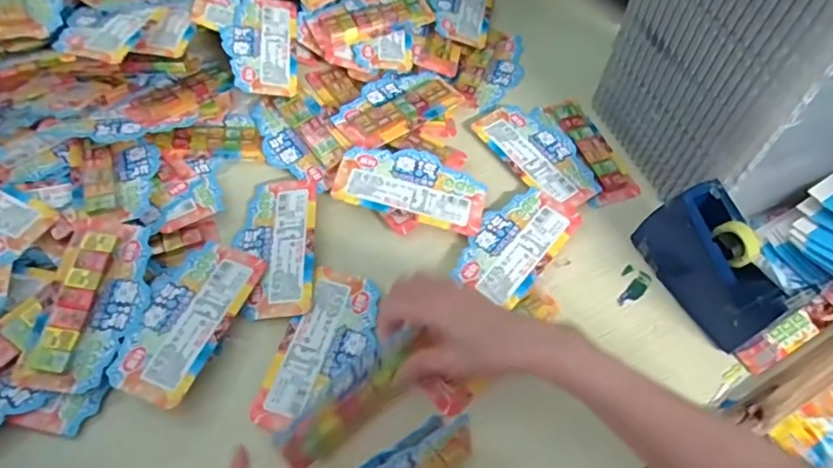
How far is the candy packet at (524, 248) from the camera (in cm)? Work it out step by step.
Opposite edges: (548, 197), (478, 290)
Real span ~ 11.3 cm
Apparent span = sqrt((548 - 478)**2 + (290 - 197)**2) = 116 px
Focal length ~ 550 px
Distance from the camera = focal length * real span / apparent span = 550 * 11.3 / 116 = 53.6 cm
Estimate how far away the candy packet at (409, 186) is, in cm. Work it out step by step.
Opposite edges: (339, 165), (485, 205)
Real span ~ 15.0 cm
Apparent span = sqrt((485 - 339)**2 + (205 - 165)**2) = 151 px
Distance from the camera = focal length * real span / apparent span = 550 * 15.0 / 151 = 54.6 cm
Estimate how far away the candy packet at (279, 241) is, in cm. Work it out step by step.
Opposite edges: (273, 181), (273, 319)
Real span ~ 12.8 cm
Apparent span = 319 - 181 = 138 px
Distance from the camera = focal length * real span / apparent span = 550 * 12.8 / 138 = 51.0 cm
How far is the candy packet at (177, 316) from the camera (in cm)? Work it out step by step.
Opposite edges: (227, 246), (134, 395)
Real span ~ 14.7 cm
Apparent span = sqrt((227 - 134)**2 + (395 - 246)**2) = 176 px
Distance from the camera = focal length * real span / apparent span = 550 * 14.7 / 176 = 45.9 cm
